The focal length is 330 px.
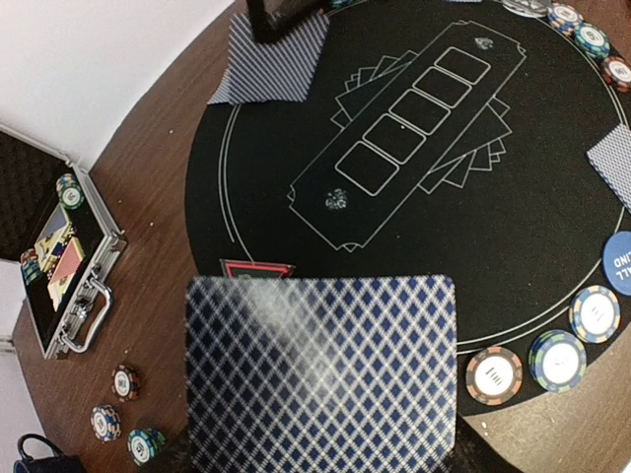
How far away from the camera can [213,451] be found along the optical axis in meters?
0.062

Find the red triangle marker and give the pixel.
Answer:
[257,269]

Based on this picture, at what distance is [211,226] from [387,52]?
245 millimetres

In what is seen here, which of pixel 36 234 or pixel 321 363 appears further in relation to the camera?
pixel 36 234

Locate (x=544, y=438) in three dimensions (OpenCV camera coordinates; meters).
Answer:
(0.154, 0.134, 0.170)

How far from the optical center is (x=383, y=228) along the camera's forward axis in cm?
24.7

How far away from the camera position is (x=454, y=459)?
6.4 cm

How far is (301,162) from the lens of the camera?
0.287 metres

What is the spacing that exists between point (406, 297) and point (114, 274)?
378 millimetres

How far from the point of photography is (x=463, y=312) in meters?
0.212

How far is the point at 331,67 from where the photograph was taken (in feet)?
1.012

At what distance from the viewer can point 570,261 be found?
193 millimetres

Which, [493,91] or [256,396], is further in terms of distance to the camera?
[493,91]

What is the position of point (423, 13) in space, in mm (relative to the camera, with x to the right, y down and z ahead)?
(109, -257, 293)

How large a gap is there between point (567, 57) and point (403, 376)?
0.346 metres

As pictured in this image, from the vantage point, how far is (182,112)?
0.372 metres

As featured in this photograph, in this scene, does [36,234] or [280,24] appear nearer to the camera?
[280,24]

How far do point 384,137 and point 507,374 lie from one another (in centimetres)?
20.7
